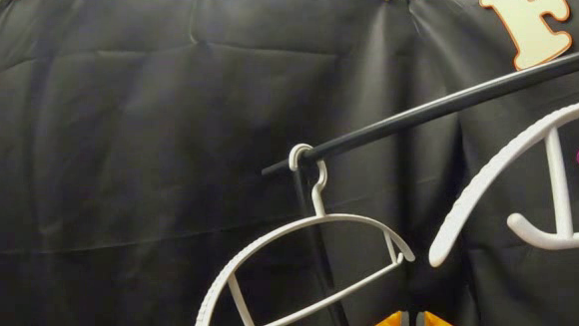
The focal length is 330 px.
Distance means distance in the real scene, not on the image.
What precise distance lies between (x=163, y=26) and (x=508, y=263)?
1.033 meters

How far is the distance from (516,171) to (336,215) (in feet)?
1.785

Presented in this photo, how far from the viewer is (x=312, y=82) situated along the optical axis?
66.1 centimetres

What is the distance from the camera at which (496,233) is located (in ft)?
2.202

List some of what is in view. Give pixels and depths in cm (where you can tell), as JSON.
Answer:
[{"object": "small hanger", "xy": [299, 270]}, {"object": "rail", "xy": [534, 76], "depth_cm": 17.9}]

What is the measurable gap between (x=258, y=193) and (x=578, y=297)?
77.7cm

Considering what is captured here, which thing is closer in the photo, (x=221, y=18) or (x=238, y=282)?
(x=238, y=282)

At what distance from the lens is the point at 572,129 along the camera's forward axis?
18.36 inches

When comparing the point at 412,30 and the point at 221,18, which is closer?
the point at 221,18

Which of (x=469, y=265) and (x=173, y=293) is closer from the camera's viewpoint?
(x=173, y=293)

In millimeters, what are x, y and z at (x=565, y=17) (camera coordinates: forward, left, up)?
(430, -558, 384)

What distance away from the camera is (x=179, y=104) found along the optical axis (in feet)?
1.800

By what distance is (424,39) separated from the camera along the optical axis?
83.6cm

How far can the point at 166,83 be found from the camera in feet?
1.800

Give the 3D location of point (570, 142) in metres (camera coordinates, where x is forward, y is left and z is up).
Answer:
(0.474, -0.576, 0.053)

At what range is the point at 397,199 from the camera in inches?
25.79

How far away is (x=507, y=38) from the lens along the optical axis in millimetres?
587

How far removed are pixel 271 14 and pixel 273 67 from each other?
0.164 metres
